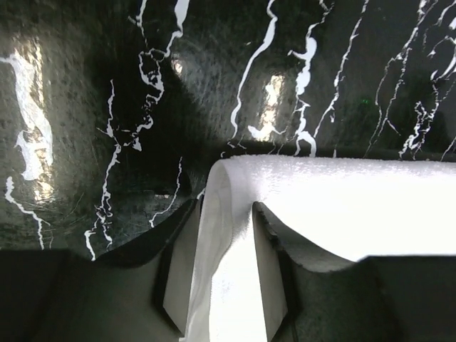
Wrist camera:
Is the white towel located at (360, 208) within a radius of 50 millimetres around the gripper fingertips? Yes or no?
no
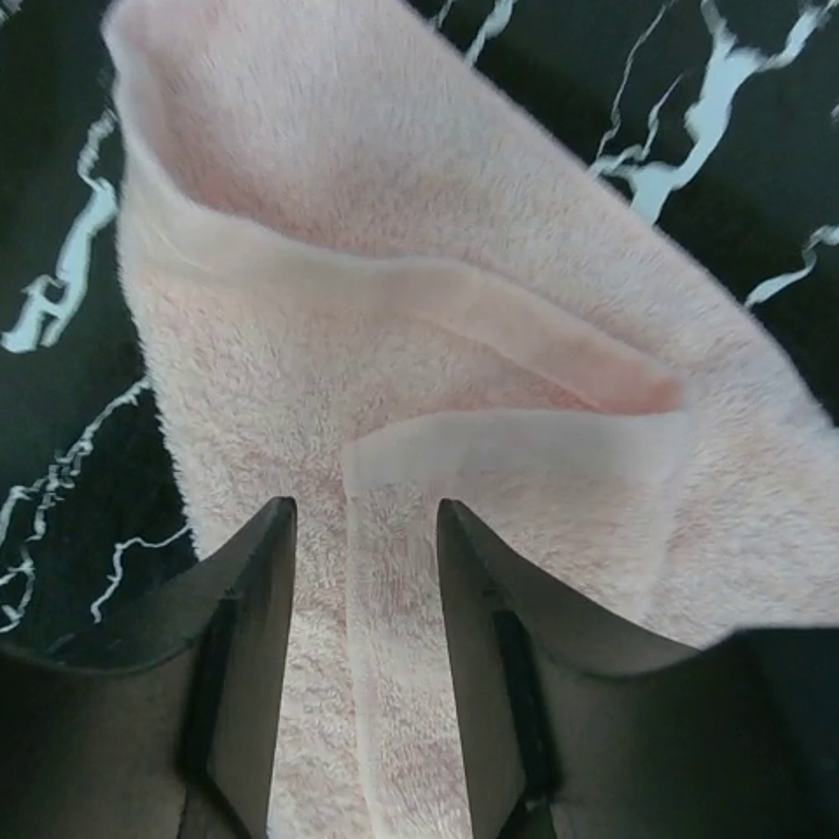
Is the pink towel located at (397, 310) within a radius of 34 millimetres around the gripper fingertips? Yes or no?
no
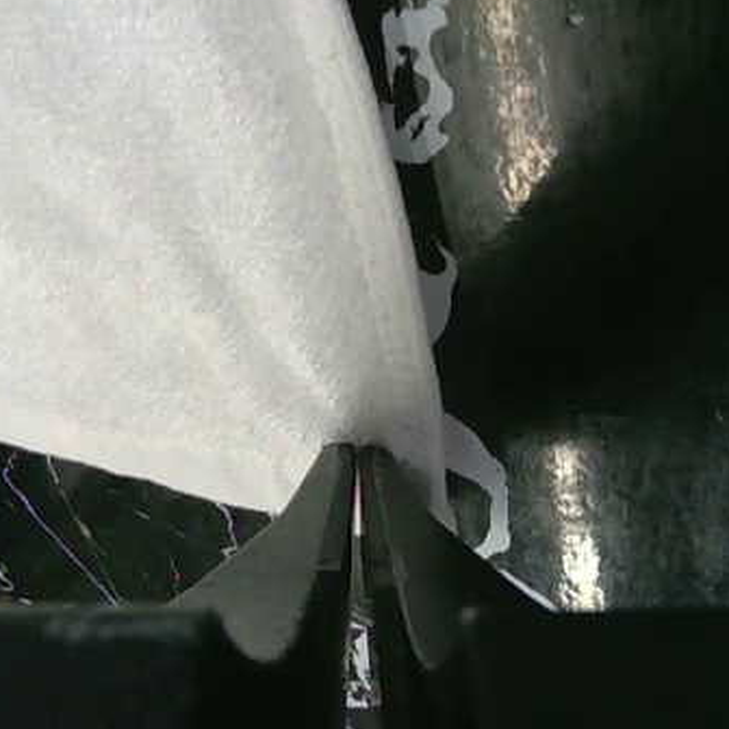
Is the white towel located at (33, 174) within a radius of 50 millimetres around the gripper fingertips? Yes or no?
no
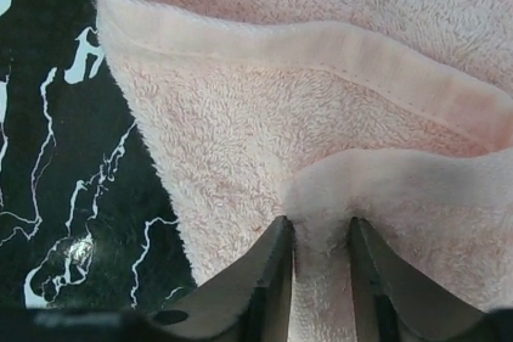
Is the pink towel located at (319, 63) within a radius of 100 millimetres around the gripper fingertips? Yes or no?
yes
